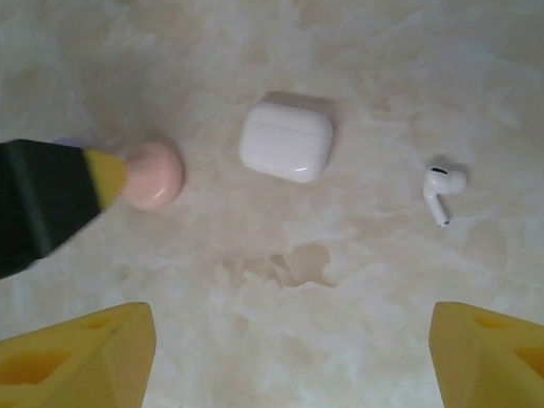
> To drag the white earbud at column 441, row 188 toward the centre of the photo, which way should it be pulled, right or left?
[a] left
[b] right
a
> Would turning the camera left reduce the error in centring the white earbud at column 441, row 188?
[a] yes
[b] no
b
